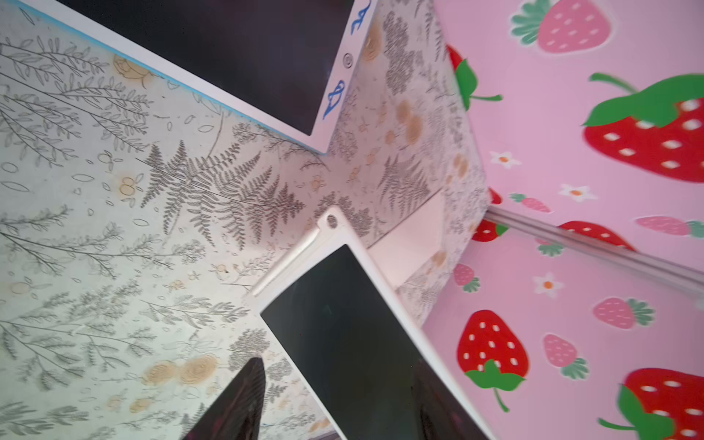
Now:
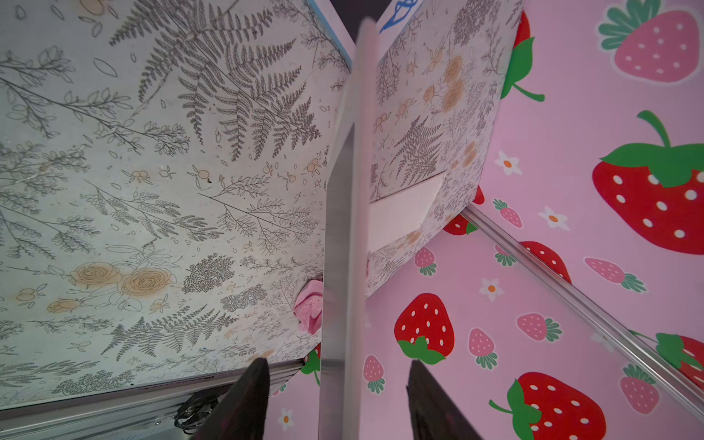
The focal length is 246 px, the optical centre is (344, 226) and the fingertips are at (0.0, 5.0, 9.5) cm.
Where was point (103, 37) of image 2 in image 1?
[136, 205]
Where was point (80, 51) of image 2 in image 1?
[125, 219]
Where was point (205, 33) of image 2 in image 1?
[198, 175]
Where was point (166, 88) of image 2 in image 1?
[180, 219]
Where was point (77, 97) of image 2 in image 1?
[127, 247]
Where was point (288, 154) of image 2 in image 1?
[283, 229]
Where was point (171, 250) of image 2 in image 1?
[211, 336]
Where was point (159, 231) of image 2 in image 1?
[199, 322]
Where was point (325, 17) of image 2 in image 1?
[277, 129]
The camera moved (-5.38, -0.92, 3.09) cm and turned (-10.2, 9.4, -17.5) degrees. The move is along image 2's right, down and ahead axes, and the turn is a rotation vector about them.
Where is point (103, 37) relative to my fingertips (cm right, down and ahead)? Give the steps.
Match in image 1: (136, 205)
Lens distortion: small
Without the rotation = (136, 205) rotated by (10.2, -9.4, 17.5) degrees = (67, 67)
Parallax in x = 67 - 103 = -36 px
Pixels from centre = 67 - 344 = -277 px
Depth = (focal length * move right - pixels from centre * move ahead) / parallax = (246 * (-5.38) - (-277) * 3.09) / (-36) = (-1323.48 - (-855.93)) / (-36) = -467.55 / (-36) = 13.0 cm
Right of the camera: about -12.8 cm
Down from the camera: about -9.4 cm
From the fingertips = (right, down, depth) - fingertips = (-12.8, -9.4, 13.0) - (0.0, 5.0, 9.5) = (-12.8, -14.4, 3.5) cm
Would closing now pinch that exact spot? no
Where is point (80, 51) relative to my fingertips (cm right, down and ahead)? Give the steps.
Match in image 1: (125, 219)
Lens distortion: small
Without the rotation = (125, 219) rotated by (10.2, -9.4, 17.5) degrees = (49, 79)
Parallax in x = 49 - 80 = -31 px
Pixels from centre = 49 - 344 = -295 px
Depth = (focal length * move right - pixels from centre * move ahead) / parallax = (246 * (-5.38) - (-295) * 3.09) / (-31) = (-1323.48 - (-911.55)) / (-31) = -411.93 / (-31) = 13.3 cm
Right of the camera: about -14.3 cm
Down from the camera: about -9.0 cm
From the fingertips = (right, down, depth) - fingertips = (-14.3, -9.0, 13.3) - (0.0, 5.0, 9.5) = (-14.3, -14.0, 3.8) cm
Would closing now pinch that exact spot? no
